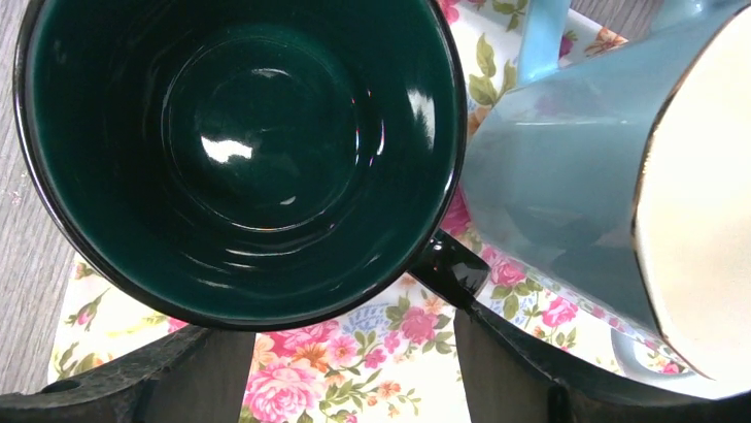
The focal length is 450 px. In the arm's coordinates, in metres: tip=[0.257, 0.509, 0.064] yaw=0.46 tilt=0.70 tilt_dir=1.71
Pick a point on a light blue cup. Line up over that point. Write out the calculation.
Light blue cup: pixel (554, 159)
Spot straight below the gripper: (328, 273)
Gap right in the image ≈ 0.041 m
Gap up in the image ≈ 0.049 m
Image right, in the arm's axes = (cos(yaw), sin(yaw)) = (cos(0.46), sin(0.46)) = (0.896, 0.444)
Image up, in the arm's axes = (-sin(yaw), cos(yaw)) = (-0.444, 0.896)
Move = gap right × image right + gap up × image up = 0.041 × (0.896, 0.444) + 0.049 × (-0.444, 0.896) = (0.015, 0.062) m
New position = tip + move = (0.257, 0.509) + (0.015, 0.062) = (0.272, 0.571) m
Length of the move = √(0.015² + 0.062²) = 0.064 m
Lined up already (within 0.02 m)? 0.064 ≥ 0.02, so no
